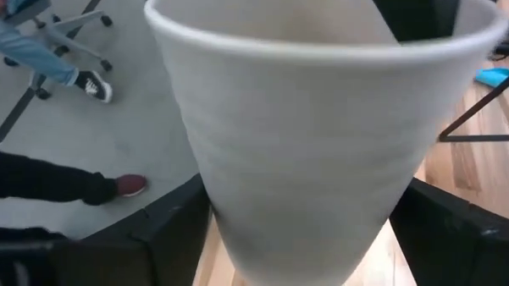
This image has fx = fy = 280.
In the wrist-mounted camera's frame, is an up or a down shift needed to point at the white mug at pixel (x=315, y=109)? up
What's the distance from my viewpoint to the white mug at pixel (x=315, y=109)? about 0.045 meters
